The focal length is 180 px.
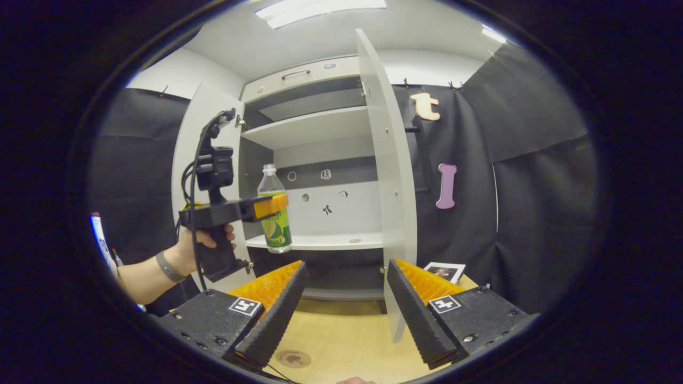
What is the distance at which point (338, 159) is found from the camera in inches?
27.26

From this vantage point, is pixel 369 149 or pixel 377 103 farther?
pixel 369 149

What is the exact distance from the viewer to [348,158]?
684mm

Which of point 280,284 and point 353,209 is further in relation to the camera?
point 353,209

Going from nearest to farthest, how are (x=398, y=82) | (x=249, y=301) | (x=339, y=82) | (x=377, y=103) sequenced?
(x=249, y=301)
(x=377, y=103)
(x=339, y=82)
(x=398, y=82)

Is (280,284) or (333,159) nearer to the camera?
(280,284)

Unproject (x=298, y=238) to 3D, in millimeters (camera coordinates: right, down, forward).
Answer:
(-156, 171, 579)

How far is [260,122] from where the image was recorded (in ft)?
1.99

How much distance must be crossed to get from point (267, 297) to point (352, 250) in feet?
2.34

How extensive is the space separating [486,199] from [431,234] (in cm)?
43.5

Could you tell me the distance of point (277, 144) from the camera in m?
0.67

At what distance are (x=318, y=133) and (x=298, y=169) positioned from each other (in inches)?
8.09

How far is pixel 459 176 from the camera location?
810mm

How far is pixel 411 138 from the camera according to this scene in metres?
0.86

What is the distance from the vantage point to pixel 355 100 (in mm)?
591

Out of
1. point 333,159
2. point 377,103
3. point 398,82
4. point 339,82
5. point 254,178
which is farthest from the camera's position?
point 398,82

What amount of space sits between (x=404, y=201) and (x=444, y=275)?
537 millimetres

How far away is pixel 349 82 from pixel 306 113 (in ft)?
0.96

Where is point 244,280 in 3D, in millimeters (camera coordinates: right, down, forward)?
(-340, 333, 455)

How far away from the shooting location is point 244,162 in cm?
53.8

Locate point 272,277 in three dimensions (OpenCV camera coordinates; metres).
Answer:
(-0.053, 0.071, 0.109)

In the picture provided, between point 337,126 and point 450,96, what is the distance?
0.98 metres

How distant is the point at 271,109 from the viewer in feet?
1.94
